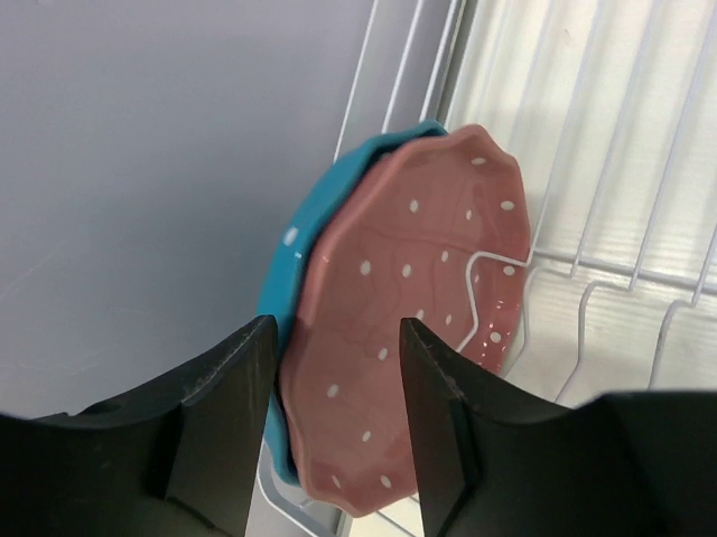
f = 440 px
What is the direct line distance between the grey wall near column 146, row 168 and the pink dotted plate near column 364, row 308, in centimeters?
12.6
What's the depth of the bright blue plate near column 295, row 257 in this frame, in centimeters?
15.4
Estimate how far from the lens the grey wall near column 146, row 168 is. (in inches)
8.2
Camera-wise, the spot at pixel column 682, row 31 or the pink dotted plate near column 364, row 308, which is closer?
pink dotted plate near column 364, row 308
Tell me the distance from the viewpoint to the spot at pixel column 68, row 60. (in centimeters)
17.3
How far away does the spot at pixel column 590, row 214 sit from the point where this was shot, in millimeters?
284
